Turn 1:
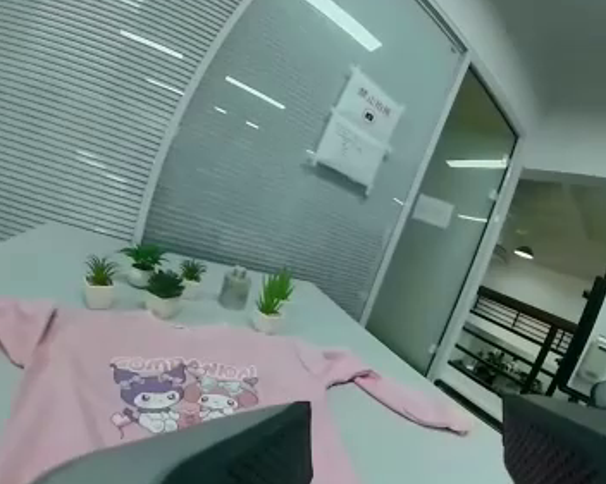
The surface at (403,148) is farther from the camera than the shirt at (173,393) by 95.3cm.
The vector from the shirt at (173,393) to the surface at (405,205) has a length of 132.5cm.
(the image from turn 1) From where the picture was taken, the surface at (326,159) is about 114.2cm away.
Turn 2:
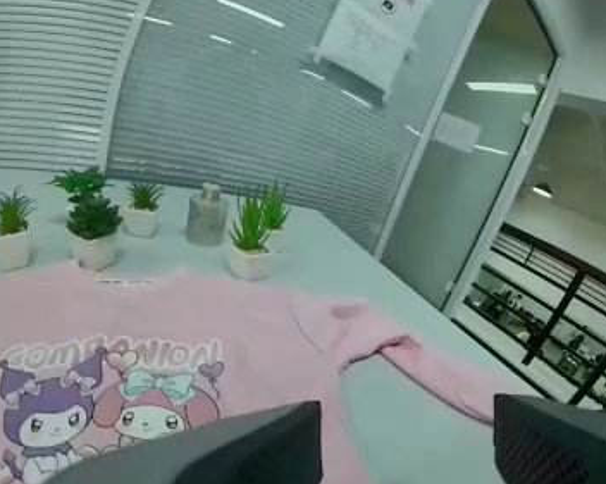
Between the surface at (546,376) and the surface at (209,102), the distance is 244.5cm.
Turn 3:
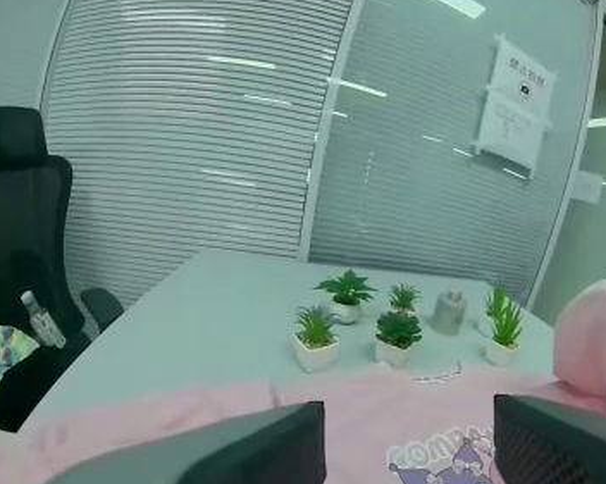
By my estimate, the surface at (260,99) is 80.1cm from the camera.
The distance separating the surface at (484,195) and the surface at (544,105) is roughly 49.9cm.
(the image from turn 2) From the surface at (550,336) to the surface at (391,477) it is 199.2cm.
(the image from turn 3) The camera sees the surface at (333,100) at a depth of 77.9cm.
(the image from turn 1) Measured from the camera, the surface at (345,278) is 132.1cm away.
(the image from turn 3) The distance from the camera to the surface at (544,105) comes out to 71.0cm.
